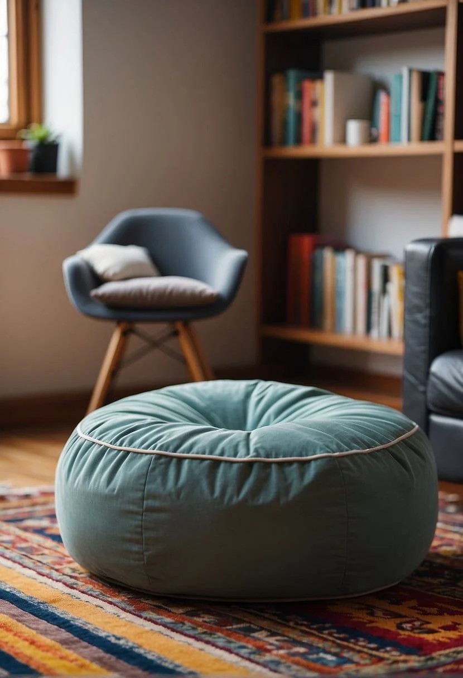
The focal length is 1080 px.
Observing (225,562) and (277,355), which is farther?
(277,355)

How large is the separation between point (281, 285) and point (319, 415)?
2.45m

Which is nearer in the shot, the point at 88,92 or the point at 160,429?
the point at 160,429

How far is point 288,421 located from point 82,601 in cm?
58

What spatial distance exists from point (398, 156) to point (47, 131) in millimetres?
1454

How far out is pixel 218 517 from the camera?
2.02 meters

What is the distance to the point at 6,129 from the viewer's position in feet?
14.3

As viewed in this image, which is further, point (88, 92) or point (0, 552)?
point (88, 92)

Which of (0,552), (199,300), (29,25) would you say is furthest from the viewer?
(29,25)

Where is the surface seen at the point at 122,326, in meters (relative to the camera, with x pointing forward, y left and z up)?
(3.79, 0.38, 0.04)

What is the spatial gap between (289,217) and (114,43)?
1.08 metres

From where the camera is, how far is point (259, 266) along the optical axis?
468cm

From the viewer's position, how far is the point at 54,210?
424 cm

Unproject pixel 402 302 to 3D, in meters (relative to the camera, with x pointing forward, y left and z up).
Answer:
(4.26, -0.68, 0.14)

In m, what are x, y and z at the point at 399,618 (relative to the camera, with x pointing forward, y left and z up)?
(2.06, -0.32, -0.54)

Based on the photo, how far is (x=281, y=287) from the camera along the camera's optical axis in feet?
15.8

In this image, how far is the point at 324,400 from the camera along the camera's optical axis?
2.49 meters

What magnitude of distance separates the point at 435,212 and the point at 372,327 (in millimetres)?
531

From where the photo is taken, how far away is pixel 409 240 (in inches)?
176

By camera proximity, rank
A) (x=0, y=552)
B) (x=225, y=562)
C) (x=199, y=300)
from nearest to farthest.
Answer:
(x=225, y=562)
(x=0, y=552)
(x=199, y=300)

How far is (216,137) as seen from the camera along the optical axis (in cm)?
470

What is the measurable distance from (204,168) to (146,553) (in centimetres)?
285

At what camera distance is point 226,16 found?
15.3 ft
